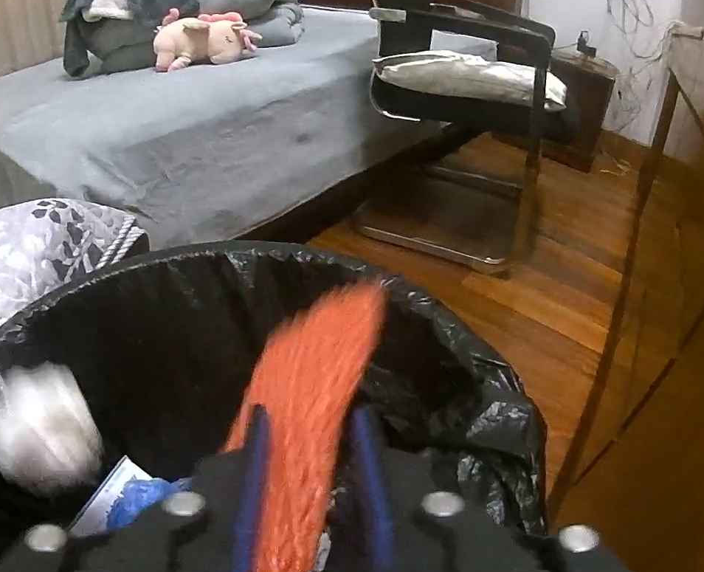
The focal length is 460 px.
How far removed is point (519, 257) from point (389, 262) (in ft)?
1.267

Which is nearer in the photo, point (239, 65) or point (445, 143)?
point (239, 65)

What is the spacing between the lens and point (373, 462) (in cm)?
9.0

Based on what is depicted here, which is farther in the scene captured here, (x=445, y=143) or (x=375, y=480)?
(x=445, y=143)

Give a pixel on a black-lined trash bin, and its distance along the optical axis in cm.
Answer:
(495, 409), 19.9 cm

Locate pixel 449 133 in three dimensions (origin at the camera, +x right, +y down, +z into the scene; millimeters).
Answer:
(373, -575, 1624)

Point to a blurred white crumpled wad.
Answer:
[41,432]

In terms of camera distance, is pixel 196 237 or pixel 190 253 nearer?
pixel 190 253

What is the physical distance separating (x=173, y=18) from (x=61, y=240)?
104.5 centimetres

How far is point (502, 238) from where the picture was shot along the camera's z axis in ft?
4.140

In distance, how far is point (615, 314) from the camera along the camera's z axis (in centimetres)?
104.1

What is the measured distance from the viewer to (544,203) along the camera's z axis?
1.501 metres

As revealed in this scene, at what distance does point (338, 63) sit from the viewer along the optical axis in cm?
112.3

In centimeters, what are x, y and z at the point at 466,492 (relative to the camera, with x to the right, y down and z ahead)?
(5.0, 8.7, 17.4)

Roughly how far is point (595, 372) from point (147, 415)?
36.76 inches

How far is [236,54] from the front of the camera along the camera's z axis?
3.673 ft

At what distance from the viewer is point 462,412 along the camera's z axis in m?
0.215

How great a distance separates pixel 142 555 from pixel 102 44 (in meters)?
1.650

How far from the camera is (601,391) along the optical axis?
2.580 feet
